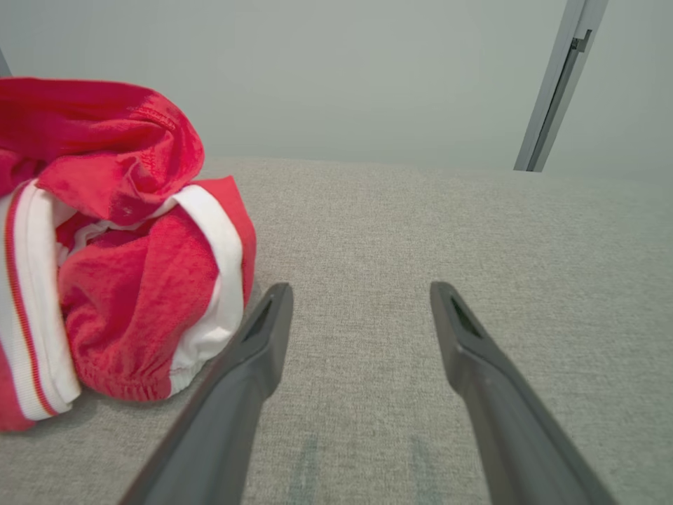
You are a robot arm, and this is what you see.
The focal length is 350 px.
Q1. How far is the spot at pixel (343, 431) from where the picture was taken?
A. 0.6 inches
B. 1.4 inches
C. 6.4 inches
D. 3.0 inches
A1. C. 6.4 inches

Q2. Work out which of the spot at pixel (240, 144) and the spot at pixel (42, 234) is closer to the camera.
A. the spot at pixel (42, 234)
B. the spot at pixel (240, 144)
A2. A. the spot at pixel (42, 234)

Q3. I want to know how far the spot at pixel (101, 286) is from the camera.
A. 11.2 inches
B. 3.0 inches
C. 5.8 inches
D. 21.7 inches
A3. C. 5.8 inches

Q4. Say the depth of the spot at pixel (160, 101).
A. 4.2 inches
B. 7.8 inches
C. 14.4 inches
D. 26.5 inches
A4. B. 7.8 inches

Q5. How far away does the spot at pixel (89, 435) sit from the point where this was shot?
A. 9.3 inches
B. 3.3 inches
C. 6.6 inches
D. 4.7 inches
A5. C. 6.6 inches

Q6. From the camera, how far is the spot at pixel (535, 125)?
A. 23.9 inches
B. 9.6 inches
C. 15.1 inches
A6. A. 23.9 inches

